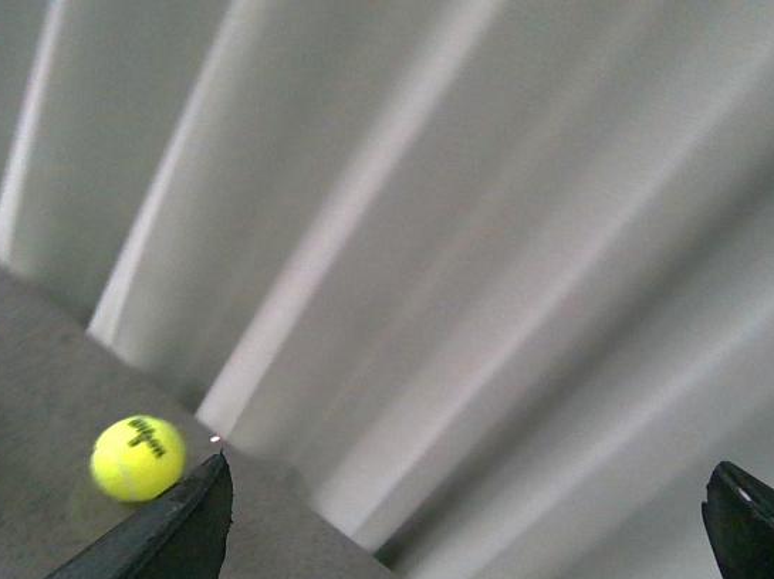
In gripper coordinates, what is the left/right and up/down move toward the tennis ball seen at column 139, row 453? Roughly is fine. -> 23 cm left / 23 cm down
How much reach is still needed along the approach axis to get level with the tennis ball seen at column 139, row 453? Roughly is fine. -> 27 cm
